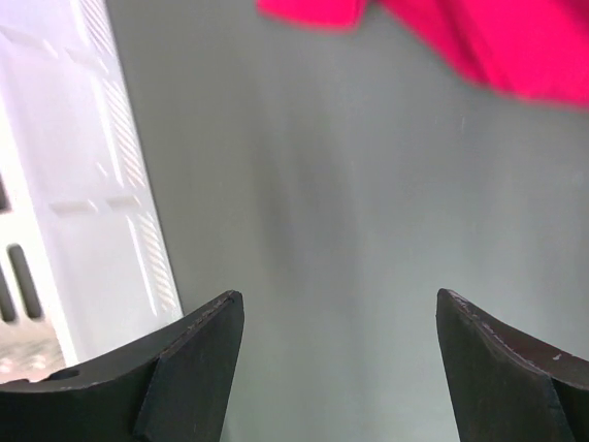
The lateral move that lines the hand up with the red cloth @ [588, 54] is 120 mm right.
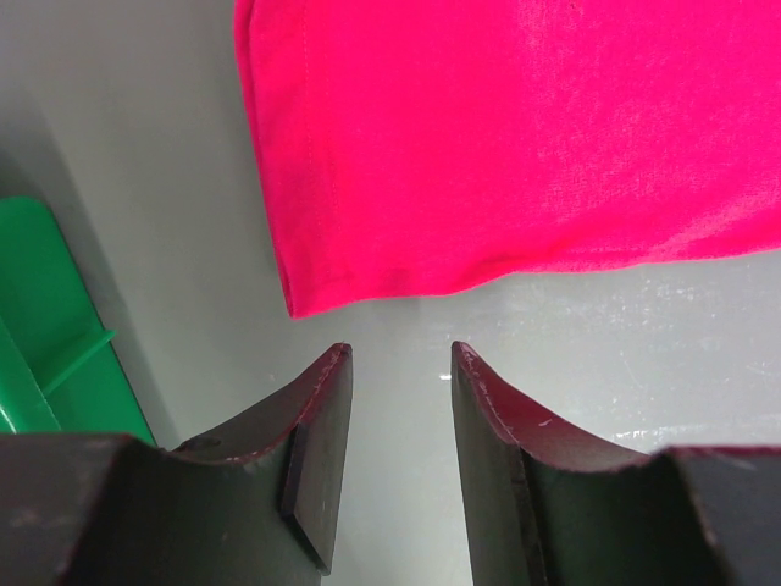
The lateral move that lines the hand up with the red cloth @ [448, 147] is 15 mm right.
